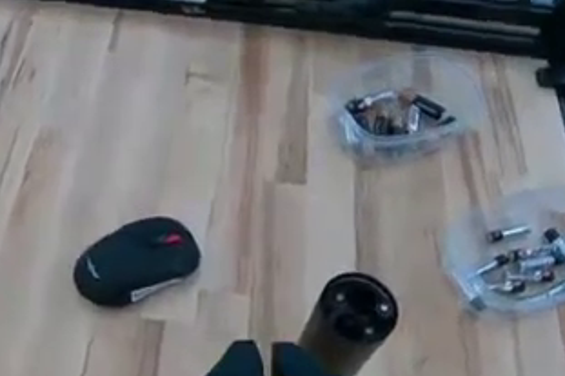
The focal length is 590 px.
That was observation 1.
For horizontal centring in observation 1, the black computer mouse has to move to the right.
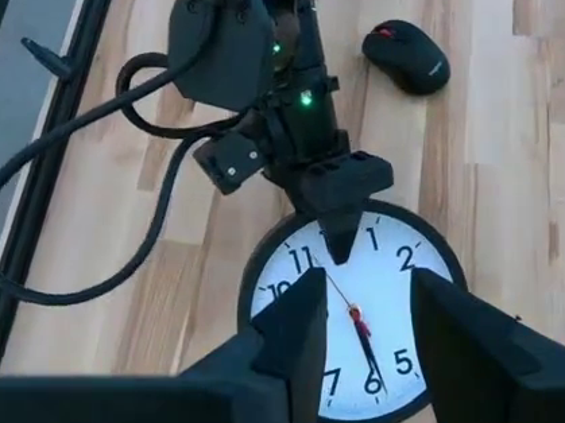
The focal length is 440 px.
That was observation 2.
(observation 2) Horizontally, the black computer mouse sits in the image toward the right.
